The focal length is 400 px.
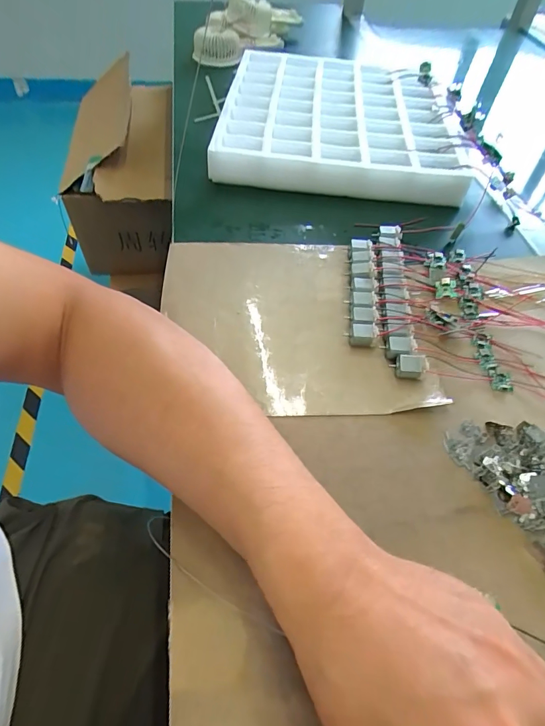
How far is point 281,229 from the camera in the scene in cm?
45.3

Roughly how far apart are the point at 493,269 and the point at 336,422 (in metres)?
0.250

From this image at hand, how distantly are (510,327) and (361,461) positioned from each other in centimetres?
20.1

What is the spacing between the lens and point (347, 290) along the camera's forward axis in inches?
15.28

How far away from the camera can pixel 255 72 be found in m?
0.600

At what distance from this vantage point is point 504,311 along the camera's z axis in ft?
1.247

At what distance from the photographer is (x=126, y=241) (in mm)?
1041

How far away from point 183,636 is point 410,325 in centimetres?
28.4

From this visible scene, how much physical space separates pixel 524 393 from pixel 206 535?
0.275 metres

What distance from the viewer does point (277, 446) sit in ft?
0.760

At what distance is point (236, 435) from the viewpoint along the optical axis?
0.225m

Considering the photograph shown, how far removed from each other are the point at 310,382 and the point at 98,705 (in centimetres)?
32.2

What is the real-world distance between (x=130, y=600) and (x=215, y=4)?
1.106 meters

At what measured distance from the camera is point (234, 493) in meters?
0.207

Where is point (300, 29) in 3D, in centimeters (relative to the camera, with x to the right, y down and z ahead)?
(5.3, -63.8, 76.8)

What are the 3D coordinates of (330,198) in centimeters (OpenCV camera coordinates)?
(7.2, -20.4, 49.8)

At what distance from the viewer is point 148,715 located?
13.23 inches

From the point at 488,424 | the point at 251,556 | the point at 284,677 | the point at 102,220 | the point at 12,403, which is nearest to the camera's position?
the point at 251,556

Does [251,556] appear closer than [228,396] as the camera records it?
Yes

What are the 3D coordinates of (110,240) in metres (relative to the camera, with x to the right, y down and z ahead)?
(-0.421, -0.319, 1.048)

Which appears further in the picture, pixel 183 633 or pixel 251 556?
pixel 183 633

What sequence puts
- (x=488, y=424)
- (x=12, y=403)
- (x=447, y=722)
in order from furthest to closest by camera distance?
(x=12, y=403), (x=488, y=424), (x=447, y=722)

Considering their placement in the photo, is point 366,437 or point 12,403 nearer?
point 366,437
